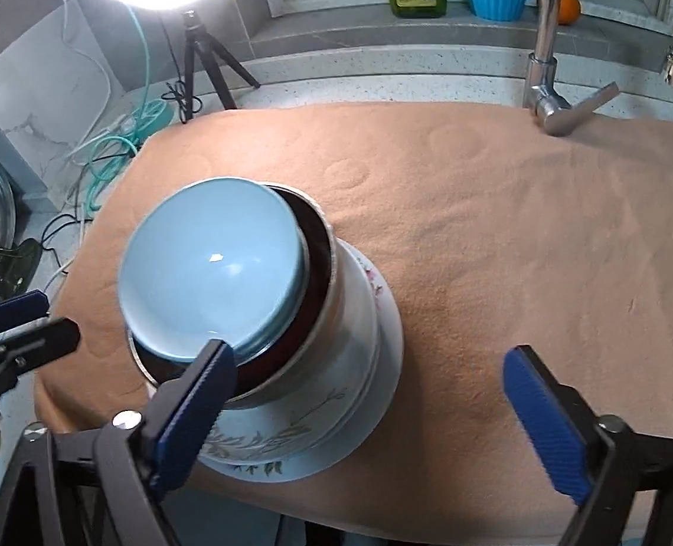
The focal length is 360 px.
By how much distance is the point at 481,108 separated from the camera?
378 mm

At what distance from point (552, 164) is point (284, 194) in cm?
27.6

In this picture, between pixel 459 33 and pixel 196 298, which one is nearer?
pixel 196 298

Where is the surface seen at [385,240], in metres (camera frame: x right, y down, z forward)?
(0.042, -0.028, 0.311)

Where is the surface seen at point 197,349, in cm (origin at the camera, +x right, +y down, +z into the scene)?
(-6.7, 3.7, 16.3)

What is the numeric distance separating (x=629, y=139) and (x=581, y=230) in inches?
6.83

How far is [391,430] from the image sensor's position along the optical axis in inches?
9.27

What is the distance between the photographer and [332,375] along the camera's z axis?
0.228 metres

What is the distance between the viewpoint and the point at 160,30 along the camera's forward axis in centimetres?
51.0

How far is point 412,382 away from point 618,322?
175 mm

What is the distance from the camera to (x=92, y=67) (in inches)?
21.51

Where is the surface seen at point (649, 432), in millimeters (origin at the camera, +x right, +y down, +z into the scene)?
(228, 127, 176)

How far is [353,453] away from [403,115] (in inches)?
14.21

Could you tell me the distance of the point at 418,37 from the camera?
1.498 feet

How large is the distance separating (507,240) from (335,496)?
24.5 cm

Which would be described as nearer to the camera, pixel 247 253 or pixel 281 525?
pixel 247 253

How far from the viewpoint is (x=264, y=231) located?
7.76 inches

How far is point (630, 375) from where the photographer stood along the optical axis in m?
0.203

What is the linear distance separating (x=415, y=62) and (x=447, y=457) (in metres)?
0.527

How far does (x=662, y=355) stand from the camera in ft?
0.653

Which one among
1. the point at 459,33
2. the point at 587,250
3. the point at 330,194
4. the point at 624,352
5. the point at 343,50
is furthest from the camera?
the point at 343,50

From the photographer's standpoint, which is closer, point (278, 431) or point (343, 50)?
point (278, 431)

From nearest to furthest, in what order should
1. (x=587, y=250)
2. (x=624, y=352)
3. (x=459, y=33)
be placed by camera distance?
(x=624, y=352) → (x=587, y=250) → (x=459, y=33)
